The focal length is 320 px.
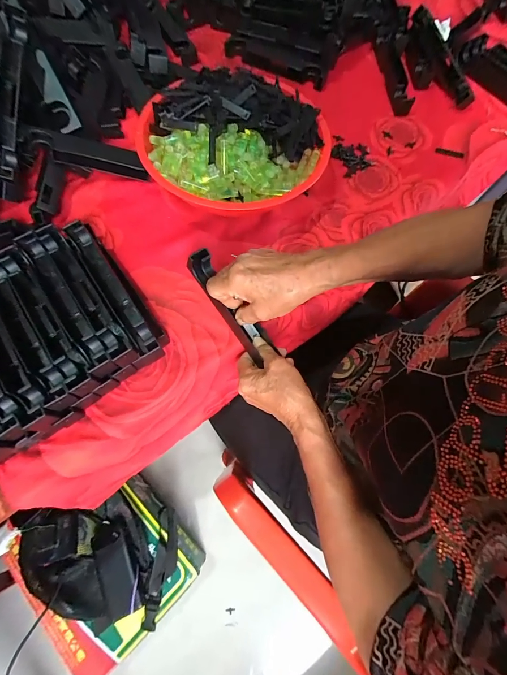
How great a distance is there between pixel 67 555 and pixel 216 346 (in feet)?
2.073

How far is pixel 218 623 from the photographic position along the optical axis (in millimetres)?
734

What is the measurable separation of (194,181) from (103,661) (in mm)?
862

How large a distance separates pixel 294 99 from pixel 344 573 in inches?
22.02

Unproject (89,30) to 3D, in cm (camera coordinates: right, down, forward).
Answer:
(-25.4, -47.4, 49.4)

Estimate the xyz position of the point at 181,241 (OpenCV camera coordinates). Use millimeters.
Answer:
(-99, -134, 444)

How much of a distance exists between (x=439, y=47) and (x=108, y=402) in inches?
32.80

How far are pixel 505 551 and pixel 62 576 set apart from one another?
0.810m

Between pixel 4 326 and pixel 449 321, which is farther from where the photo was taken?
pixel 4 326

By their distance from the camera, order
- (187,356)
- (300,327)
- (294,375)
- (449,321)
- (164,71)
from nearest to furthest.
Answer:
(449,321)
(294,375)
(187,356)
(300,327)
(164,71)

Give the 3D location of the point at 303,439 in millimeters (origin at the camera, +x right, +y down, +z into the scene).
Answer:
(49, 100, 314)

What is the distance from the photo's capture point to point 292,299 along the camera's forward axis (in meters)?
0.309

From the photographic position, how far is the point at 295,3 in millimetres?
569

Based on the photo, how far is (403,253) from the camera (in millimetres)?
311

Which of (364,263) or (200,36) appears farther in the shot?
(200,36)

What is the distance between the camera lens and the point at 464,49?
600 millimetres

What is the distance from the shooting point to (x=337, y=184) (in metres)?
0.503

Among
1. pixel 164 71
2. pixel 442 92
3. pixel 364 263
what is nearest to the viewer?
pixel 364 263

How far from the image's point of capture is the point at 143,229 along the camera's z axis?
452mm

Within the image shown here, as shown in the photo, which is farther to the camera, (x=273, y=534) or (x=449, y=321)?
(x=273, y=534)

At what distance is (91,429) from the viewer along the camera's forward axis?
0.353m

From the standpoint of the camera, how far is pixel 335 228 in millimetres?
466

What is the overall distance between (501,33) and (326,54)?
40.9cm
